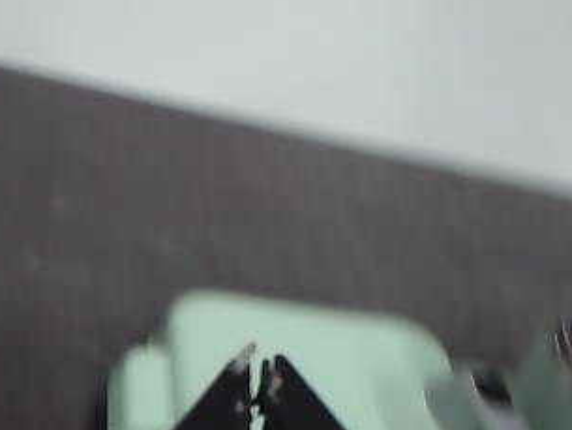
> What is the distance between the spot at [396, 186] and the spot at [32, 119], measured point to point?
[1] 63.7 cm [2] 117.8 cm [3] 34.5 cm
3
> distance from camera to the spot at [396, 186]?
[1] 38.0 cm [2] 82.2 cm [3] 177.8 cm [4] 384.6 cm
2
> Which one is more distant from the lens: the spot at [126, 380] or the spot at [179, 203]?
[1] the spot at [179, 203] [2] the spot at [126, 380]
1
